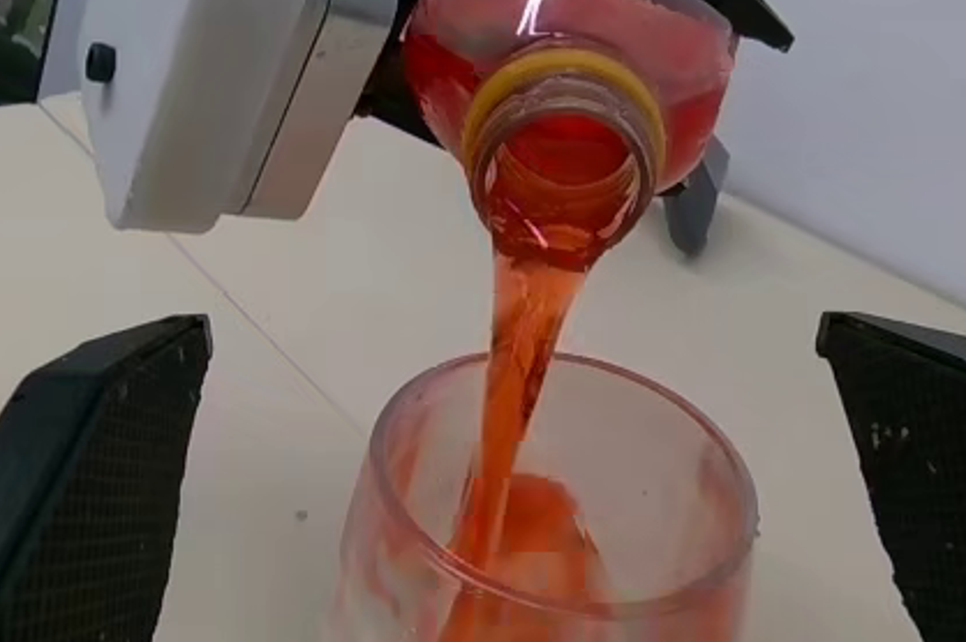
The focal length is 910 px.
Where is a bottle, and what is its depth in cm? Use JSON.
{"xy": [567, 72], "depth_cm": 14.1}
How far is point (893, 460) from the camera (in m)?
0.087
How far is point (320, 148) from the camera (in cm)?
12.3
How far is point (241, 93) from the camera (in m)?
0.111
